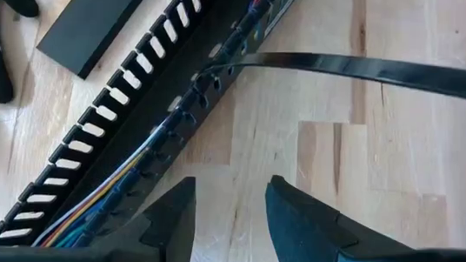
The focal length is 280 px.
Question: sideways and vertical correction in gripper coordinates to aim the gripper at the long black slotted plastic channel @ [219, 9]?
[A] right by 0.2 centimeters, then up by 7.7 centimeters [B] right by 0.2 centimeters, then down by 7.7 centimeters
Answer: A

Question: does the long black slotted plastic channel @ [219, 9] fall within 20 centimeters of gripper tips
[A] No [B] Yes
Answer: B

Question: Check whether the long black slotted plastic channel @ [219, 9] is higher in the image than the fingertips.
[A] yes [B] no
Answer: A

